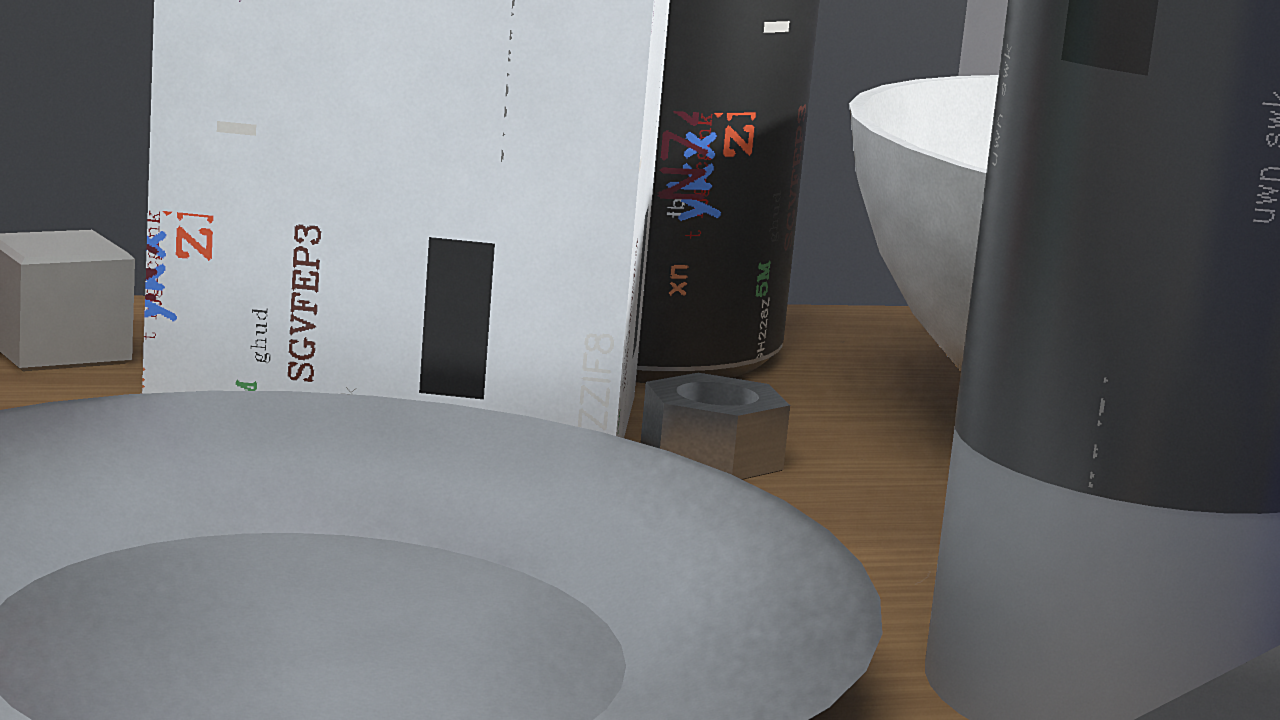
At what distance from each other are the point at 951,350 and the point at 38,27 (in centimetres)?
43.8

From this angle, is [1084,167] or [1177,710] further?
[1084,167]

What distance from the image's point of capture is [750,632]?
1.114ft

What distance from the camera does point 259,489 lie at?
39.3 centimetres

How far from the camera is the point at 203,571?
366 millimetres

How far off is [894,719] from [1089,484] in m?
0.048

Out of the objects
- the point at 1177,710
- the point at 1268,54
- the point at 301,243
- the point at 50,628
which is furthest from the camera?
the point at 301,243

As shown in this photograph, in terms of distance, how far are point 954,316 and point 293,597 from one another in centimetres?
14.8

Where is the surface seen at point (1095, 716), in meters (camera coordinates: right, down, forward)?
(0.066, 0.051, 0.332)

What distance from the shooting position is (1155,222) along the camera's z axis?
0.314 meters

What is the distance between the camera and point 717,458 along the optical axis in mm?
446

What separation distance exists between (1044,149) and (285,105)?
0.513 feet

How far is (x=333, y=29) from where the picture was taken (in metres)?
0.417

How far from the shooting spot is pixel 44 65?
0.791 metres

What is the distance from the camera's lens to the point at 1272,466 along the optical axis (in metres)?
0.322

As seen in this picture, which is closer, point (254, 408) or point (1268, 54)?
point (1268, 54)

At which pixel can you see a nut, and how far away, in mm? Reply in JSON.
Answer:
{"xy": [718, 422], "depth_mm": 445}

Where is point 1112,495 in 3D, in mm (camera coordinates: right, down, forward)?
(66, 19, 324)
